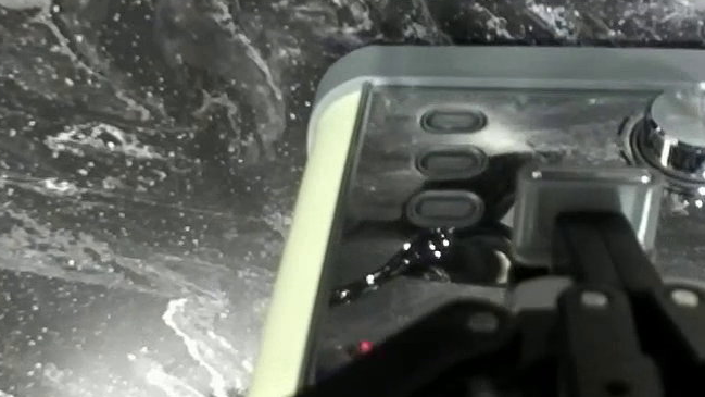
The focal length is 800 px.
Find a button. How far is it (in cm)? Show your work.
Position in the image: (444, 120)
Edge pixels: (420, 120), (486, 120)
Size in the image = 486 - 420 = 66 px
Physical size: about 1.8 cm
Distance from the camera = focal length * physical size / size in the image = 800 * 1.8 / 66 = 21.8 cm
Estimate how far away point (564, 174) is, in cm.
17.4
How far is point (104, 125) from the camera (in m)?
0.28
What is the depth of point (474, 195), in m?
0.20
